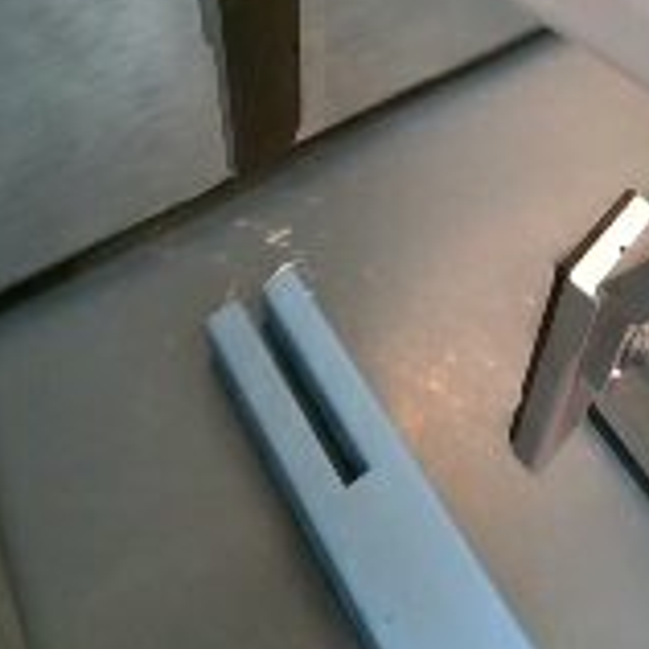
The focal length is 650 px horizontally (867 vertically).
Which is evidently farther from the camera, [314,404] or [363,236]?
[363,236]

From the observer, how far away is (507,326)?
0.27m

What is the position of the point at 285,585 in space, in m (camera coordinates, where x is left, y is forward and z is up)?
(0.013, 0.213, -0.066)

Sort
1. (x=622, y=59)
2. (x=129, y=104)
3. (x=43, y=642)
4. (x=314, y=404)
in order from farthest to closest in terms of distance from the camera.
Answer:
(x=129, y=104) → (x=314, y=404) → (x=43, y=642) → (x=622, y=59)

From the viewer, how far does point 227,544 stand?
0.721ft

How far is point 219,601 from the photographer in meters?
0.21

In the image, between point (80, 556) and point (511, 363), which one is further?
point (511, 363)

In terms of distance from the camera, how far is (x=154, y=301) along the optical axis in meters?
0.27

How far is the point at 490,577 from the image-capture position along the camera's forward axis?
215 mm

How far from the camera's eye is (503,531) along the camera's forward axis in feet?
0.73

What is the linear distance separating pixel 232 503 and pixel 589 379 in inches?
5.90

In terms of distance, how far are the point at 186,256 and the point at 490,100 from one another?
0.565 feet

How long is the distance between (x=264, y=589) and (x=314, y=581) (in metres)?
0.02

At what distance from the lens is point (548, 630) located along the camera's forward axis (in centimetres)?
20.6

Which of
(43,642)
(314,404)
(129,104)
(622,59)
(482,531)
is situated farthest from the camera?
(129,104)

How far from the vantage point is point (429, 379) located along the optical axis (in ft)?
0.84

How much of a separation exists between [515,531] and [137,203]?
18.3 cm

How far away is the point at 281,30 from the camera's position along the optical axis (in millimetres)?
152

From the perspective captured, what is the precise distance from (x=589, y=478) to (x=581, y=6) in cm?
19.3

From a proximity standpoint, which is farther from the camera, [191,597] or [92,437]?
[92,437]

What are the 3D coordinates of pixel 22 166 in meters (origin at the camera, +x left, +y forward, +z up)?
(0.120, 0.264, 0.047)

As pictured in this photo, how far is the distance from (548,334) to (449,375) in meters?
0.15

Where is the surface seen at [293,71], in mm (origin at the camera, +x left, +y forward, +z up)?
(7, 160, 45)
